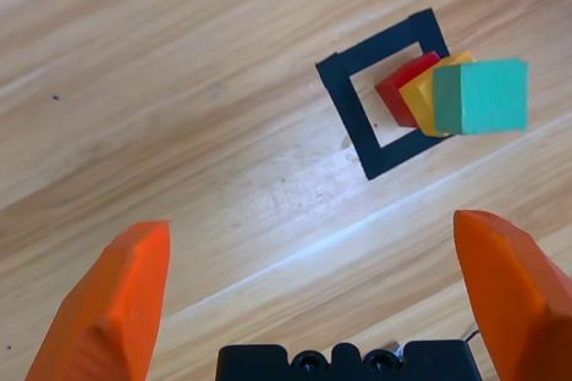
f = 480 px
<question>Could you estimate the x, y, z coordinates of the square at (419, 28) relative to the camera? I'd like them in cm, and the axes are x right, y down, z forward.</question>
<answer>[10.8, -14.1, 37.9]</answer>
